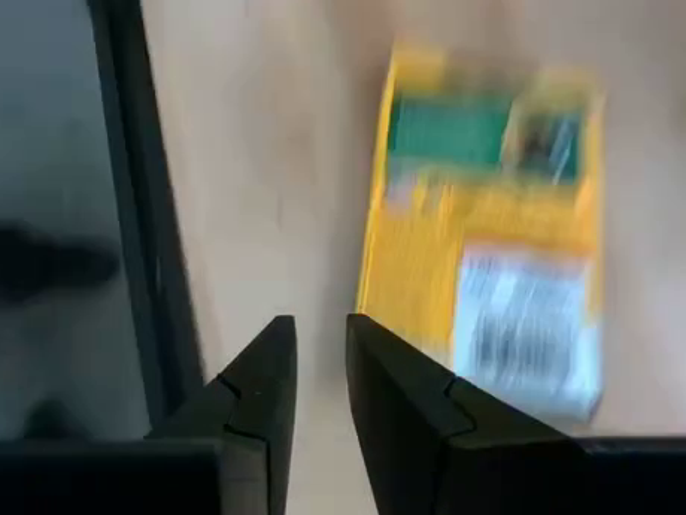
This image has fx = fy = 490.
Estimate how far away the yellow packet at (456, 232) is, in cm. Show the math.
True size ≈ 7.8 cm
Endpoints: (365, 221), (603, 250)
Apparent size = √((603 - 365)² + (250 - 221)²) = 240 px
Distance = focal length · true size / apparent size = 490 · 7.8 / 240 = 15.9 cm
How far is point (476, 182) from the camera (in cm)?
16.1
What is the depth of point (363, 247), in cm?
16.2
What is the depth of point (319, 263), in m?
0.165
